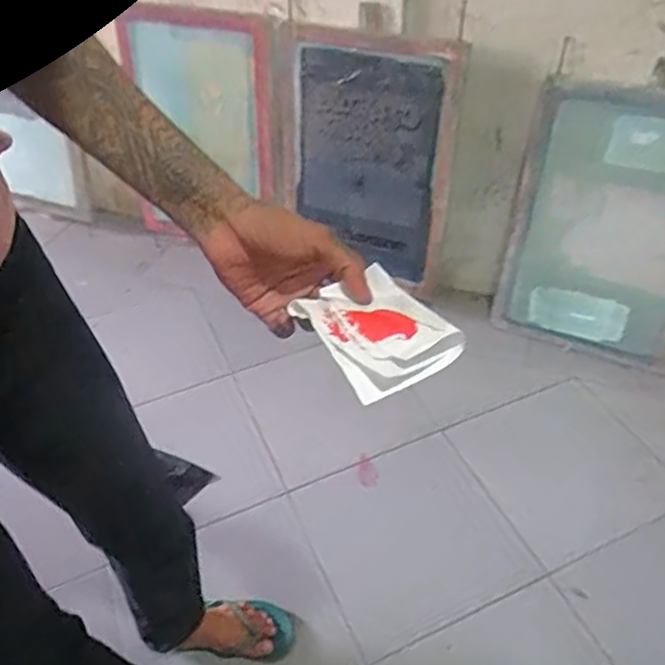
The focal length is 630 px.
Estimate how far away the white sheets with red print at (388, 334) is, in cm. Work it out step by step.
Opposite edges: (334, 282), (417, 383)
Physical span ≈ 9.2 cm
Apparent span = √((417 − 334)² + (383 − 282)²) = 131 px
Distance from the camera = focal length × physical span / apparent span = 630 × 9.2 / 131 = 44.2 cm
